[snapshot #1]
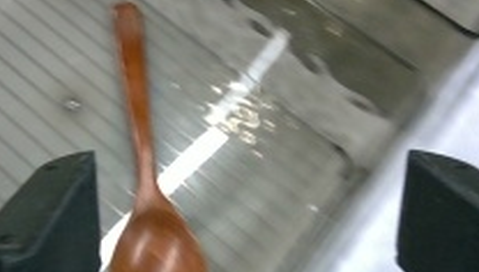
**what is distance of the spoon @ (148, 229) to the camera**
20.9 cm

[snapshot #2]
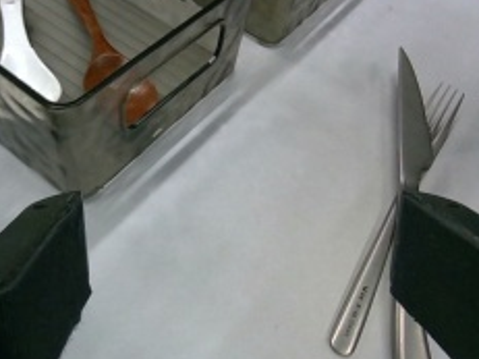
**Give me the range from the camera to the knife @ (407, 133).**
29.4 cm

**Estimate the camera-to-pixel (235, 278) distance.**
23.0 cm

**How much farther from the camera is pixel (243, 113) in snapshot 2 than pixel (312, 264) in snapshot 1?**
6.2 cm

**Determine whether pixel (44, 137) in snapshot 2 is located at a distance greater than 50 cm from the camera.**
Nope

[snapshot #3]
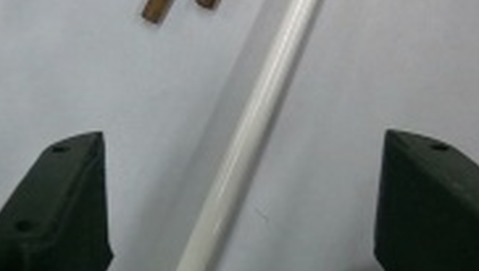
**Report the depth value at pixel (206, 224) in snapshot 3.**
14.1 cm

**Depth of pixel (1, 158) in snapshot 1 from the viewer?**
22.6 cm

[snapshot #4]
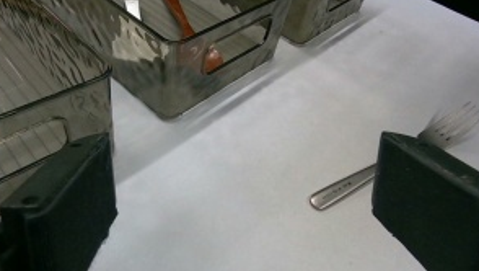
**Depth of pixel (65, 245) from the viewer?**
6.8 cm

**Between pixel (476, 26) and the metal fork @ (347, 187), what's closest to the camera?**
The metal fork @ (347, 187)

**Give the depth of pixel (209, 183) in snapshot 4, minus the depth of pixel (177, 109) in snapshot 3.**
11.1 cm

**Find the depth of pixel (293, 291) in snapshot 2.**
23.3 cm

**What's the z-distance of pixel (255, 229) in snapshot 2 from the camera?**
24.9 cm

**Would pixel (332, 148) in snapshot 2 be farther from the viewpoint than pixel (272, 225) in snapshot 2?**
Yep

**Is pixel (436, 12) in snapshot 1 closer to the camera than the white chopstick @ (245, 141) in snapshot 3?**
Nope

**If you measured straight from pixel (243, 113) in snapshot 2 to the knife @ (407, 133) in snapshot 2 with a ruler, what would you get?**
10.5 cm

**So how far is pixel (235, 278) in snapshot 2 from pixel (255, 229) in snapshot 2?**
3.2 cm

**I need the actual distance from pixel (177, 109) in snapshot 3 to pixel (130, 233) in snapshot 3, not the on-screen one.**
3.3 cm

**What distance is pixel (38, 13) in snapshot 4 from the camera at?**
24.2 cm

